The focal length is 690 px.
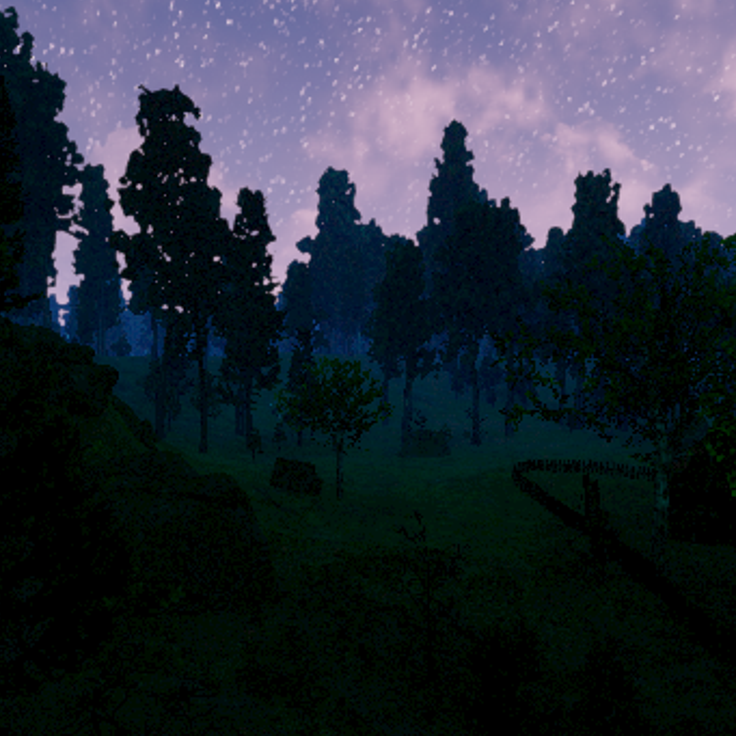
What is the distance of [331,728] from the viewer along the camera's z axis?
19.5 meters

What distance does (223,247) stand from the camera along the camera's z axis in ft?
252

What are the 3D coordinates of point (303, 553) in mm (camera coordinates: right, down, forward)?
(-3504, 9955, 36544)

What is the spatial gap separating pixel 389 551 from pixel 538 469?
35.7 m

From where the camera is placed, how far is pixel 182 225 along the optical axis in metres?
75.9

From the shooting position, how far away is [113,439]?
1608 inches

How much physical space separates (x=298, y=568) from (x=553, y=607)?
474 inches

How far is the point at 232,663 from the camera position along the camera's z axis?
22.4 meters

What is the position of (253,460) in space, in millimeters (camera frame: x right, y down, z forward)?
(-12810, 10322, 75752)

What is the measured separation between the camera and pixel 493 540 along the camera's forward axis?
42.4 metres

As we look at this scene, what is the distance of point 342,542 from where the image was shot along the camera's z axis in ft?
129

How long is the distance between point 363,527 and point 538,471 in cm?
3017

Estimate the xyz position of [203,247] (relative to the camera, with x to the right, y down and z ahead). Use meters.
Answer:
(-18.83, -13.85, 78.06)

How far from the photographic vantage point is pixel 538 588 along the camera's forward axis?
1339 inches

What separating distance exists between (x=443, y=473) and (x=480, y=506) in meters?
20.7

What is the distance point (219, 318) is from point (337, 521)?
3975 cm

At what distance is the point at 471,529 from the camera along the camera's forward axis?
45055 millimetres
